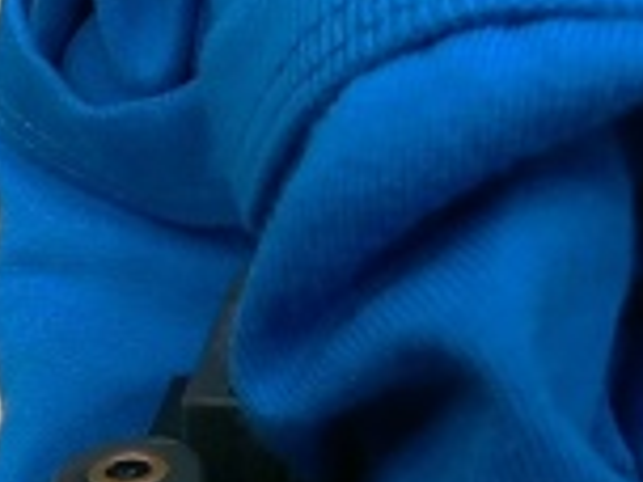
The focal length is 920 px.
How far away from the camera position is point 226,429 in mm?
74

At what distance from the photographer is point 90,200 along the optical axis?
9.8 cm

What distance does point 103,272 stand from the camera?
9.6 centimetres

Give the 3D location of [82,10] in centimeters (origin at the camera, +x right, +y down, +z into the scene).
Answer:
(-2.4, -2.3, 9.4)

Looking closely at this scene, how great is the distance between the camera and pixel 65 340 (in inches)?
3.72

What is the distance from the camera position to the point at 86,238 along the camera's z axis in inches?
3.81

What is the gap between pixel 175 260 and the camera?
0.10 m

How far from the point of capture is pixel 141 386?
0.305ft

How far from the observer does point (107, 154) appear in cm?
9.2

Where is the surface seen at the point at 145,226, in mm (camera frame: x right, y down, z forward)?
(-18, -1, 96)

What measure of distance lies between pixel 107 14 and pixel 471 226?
0.05 meters
